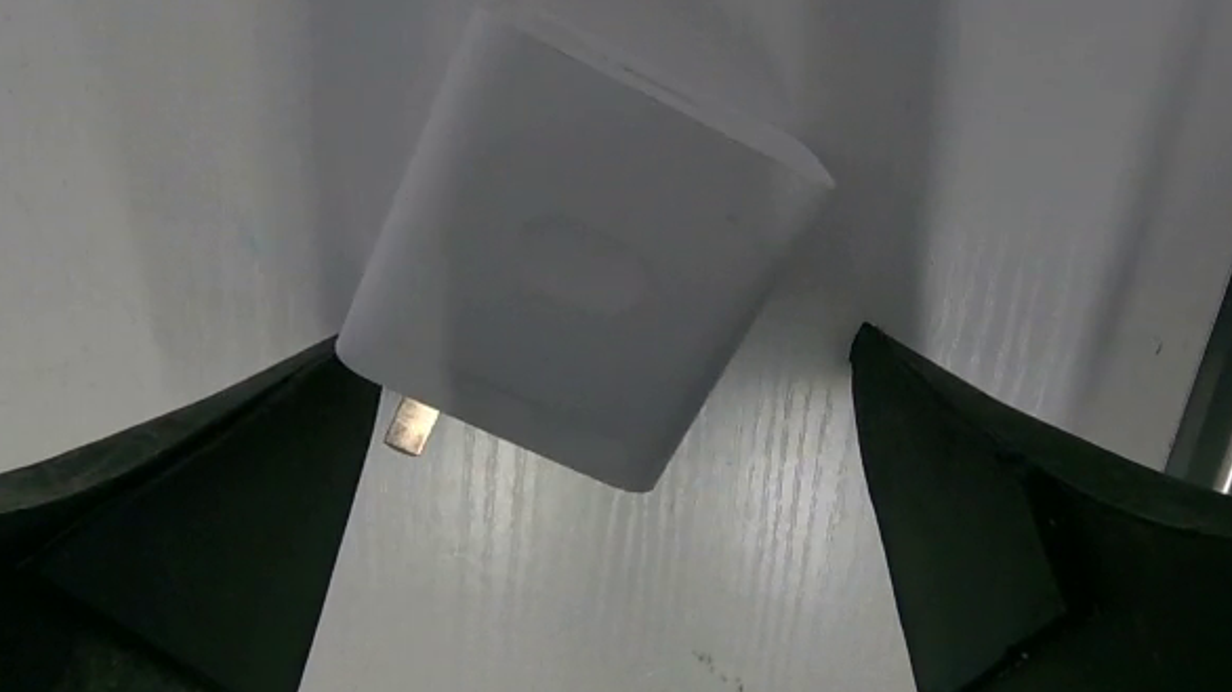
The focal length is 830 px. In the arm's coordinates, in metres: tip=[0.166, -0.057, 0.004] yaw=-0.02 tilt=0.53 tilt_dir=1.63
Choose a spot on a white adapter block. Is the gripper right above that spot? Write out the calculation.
White adapter block: at (583, 280)
Going straight down, the gripper lands at: (612, 354)
Gap right in the picture: about -0.001 m
Gap up in the picture: about 0.025 m
Picture right, in the arm's axes = (cos(yaw), sin(yaw)) = (cos(-0.02), sin(-0.02)) = (1.000, -0.020)
Picture up, in the arm's axes = (-sin(yaw), cos(yaw)) = (0.020, 1.000)
Move = gap right * picture right + gap up * picture up = -0.001 * (1.000, -0.020) + 0.025 * (0.020, 1.000) = (-0.001, 0.025) m
Target = tip + move = (0.166, -0.057) + (-0.001, 0.025) = (0.165, -0.032) m
Length of the move = sqrt((-0.001)^2 + 0.025^2) = 0.025 m
Lined up (within 0.02 m)? 0.025 >= 0.02, so no
